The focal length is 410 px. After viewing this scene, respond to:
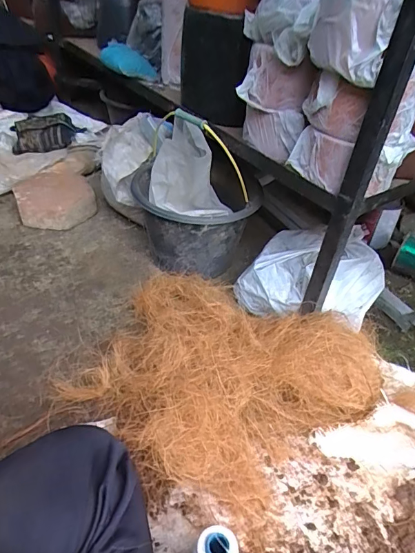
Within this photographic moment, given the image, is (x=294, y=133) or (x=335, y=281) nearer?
(x=294, y=133)

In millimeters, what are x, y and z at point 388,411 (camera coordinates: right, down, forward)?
(276, 206, 619)

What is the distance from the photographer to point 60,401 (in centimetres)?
66.1

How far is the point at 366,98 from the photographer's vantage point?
52.9 cm

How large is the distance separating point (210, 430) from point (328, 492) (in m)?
0.20

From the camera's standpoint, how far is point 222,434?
22.91 inches

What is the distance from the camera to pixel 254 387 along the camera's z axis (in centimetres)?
64.5

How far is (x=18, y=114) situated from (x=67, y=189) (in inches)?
19.90

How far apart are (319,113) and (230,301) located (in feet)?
1.22

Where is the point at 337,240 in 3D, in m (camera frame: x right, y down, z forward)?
(0.205, -0.056, 0.639)

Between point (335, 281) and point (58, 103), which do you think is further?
point (58, 103)

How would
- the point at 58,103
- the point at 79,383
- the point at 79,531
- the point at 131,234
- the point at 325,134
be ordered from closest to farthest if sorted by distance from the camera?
the point at 79,531
the point at 325,134
the point at 79,383
the point at 131,234
the point at 58,103

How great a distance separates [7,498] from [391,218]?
39.42 inches

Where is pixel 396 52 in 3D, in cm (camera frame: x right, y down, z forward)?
(22.6, -26.7, 48.3)

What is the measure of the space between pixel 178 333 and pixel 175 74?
679 millimetres

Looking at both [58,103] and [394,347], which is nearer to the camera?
[394,347]

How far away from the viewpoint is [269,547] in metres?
0.53

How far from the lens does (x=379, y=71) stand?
502mm

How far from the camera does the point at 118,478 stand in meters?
0.46

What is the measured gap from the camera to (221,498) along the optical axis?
552mm

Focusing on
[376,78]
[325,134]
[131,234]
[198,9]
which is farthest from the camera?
[131,234]

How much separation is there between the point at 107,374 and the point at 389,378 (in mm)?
508

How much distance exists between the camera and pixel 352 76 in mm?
512
